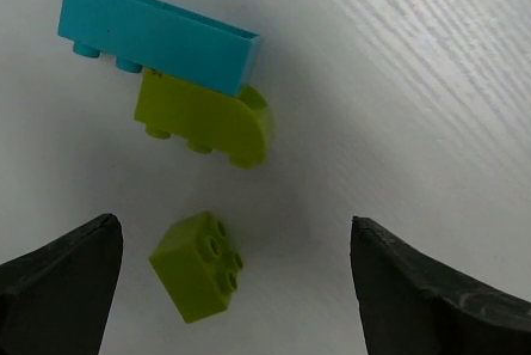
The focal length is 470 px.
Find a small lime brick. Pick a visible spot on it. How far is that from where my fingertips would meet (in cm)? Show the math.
Where the fingertips would meet: at (234, 227), depth: about 14.9 cm
Small lime brick: at (197, 265), depth: about 17.7 cm
Forward = object depth - fingertip depth = 17.7 - 14.9 = 2.8 cm
Right of the fingertips: about -1.5 cm
Down from the fingertips: about 1.8 cm
Straight-line distance = sqrt(forward^2 + right^2 + down^2) = sqrt(2.8^2 + (-1.5)^2 + 1.8^2) = 3.7 cm
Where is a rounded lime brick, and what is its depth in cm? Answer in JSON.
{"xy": [203, 118], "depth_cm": 15.8}
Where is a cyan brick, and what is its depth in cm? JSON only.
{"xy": [161, 38], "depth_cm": 15.1}
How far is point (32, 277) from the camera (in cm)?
9.3
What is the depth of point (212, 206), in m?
0.20
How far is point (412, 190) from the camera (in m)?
0.19
